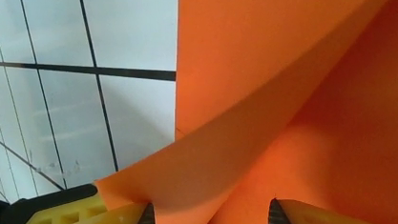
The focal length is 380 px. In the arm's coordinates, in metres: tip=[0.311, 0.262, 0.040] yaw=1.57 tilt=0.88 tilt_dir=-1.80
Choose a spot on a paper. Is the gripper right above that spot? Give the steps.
Paper: at (319, 21)
Spot straight below the gripper: (281, 182)
Offset right in the picture ≈ 0.009 m
Offset up in the picture ≈ 0.048 m
Picture right, in the arm's axes = (cos(yaw), sin(yaw)) = (cos(1.57), sin(1.57)) = (0.001, 1.000)
Picture up, in the arm's axes = (-sin(yaw), cos(yaw)) = (-1.000, 0.001)
Move = offset right × picture right + offset up × picture up = 0.009 × (0.001, 1.000) + 0.048 × (-1.000, 0.001) = (-0.048, 0.009) m
New position = tip + move = (0.311, 0.262) + (-0.048, 0.009) = (0.263, 0.271) m
Length of the move = √((-0.048)² + 0.009²) = 0.049 m
Lined up (within 0.02 m)? 0.049 ≥ 0.02, so no
